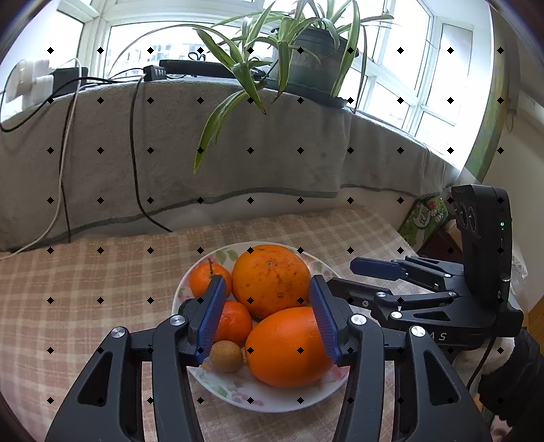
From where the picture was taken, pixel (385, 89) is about 45.7 inches away.
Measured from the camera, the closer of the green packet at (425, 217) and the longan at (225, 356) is the longan.
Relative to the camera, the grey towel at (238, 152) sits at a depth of 10.5 inches.
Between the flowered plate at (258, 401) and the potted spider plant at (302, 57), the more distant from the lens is the potted spider plant.
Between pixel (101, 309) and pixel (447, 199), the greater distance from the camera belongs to pixel (447, 199).
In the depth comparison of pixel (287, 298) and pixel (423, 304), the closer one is pixel (423, 304).
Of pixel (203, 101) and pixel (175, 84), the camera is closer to pixel (175, 84).
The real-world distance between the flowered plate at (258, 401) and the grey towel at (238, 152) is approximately 10.9 inches.
